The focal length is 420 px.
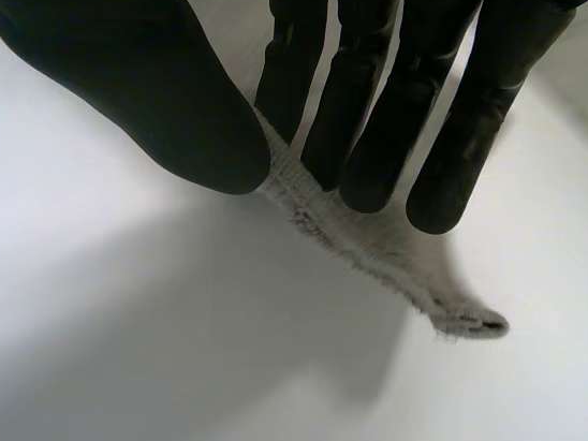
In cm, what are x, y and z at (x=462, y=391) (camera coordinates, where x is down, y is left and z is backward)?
(15.1, -14.9, -36.7)

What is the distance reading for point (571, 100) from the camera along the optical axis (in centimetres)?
56.1

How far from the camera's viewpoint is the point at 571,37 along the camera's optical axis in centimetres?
53.9

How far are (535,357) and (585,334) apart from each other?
7.8 cm

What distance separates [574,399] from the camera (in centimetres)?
39.6

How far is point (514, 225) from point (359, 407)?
26.6 cm

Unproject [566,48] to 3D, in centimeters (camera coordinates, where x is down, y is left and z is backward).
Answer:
(-22.8, -36.1, -54.6)

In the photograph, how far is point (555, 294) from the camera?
17.32 inches

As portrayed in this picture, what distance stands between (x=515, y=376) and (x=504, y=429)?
0.050m

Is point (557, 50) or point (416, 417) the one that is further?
point (557, 50)

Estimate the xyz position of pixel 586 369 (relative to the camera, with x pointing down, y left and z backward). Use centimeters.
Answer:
(15.1, -29.6, -41.5)

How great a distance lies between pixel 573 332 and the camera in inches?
16.85

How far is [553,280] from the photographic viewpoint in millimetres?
446

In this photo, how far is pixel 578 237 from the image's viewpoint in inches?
19.03

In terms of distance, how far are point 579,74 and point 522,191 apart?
8.14 inches

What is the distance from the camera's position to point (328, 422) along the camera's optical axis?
1.067 feet

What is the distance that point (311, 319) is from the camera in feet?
1.154

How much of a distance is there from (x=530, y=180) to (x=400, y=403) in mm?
313

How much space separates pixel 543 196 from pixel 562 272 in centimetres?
9.2
